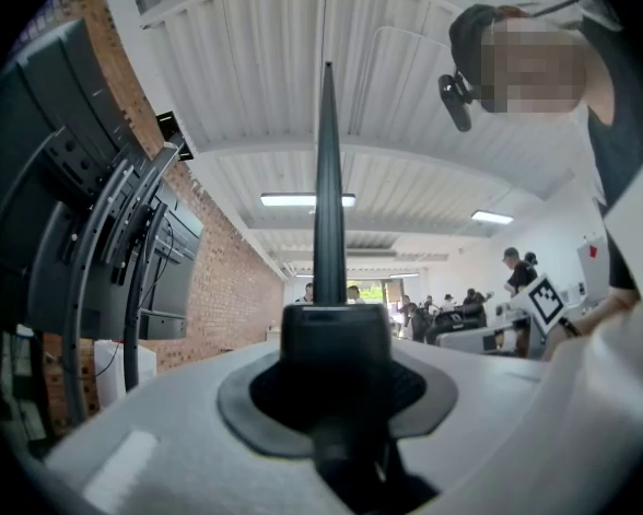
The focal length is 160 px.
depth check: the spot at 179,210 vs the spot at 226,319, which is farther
spot at 226,319

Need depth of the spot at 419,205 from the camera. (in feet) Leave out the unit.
7.5

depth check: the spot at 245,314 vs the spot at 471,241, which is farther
spot at 471,241

